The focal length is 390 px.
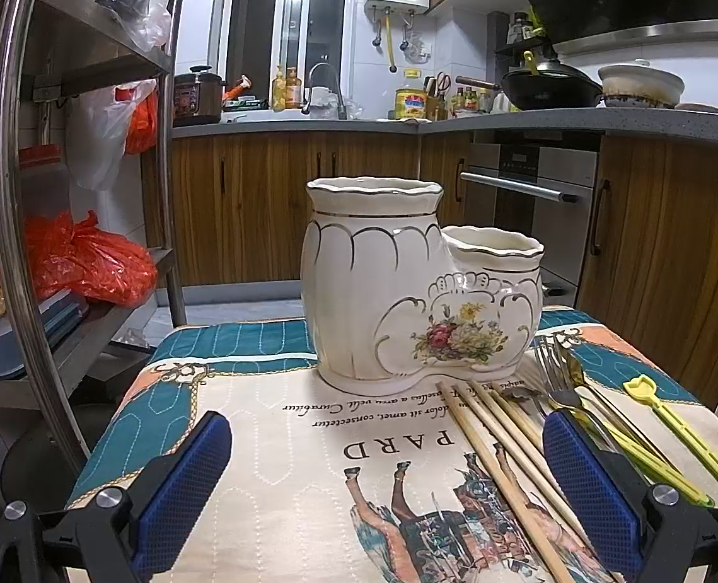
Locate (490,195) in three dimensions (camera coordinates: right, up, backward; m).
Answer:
(0.379, 0.285, -1.066)

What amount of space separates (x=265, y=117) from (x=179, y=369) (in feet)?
6.33

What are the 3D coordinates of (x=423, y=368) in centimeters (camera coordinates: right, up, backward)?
(4.4, -5.2, -25.8)

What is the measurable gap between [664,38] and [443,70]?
1.26 m

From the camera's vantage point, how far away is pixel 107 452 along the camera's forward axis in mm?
175

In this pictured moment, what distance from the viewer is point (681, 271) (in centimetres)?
45.2

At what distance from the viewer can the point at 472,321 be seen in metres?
0.24

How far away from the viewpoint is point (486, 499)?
0.16 metres

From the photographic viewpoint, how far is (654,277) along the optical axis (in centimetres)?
51.3

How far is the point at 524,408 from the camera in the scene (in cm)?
23.3

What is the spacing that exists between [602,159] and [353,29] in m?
1.83

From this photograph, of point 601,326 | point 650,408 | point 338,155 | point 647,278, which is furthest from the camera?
point 338,155

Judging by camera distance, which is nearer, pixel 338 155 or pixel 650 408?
pixel 650 408

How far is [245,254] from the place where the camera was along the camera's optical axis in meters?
1.63

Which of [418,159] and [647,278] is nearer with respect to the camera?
[647,278]

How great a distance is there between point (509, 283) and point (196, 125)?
5.054ft

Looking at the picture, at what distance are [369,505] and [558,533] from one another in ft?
0.30

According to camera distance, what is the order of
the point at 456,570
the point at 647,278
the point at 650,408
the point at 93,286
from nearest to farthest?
the point at 456,570
the point at 650,408
the point at 93,286
the point at 647,278

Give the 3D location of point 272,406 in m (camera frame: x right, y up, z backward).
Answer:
(-0.055, -0.072, -0.233)

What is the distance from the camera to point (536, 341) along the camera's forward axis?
0.32 metres

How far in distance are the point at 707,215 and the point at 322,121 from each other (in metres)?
1.41

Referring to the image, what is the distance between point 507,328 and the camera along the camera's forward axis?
241 millimetres

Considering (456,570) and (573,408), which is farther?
(573,408)
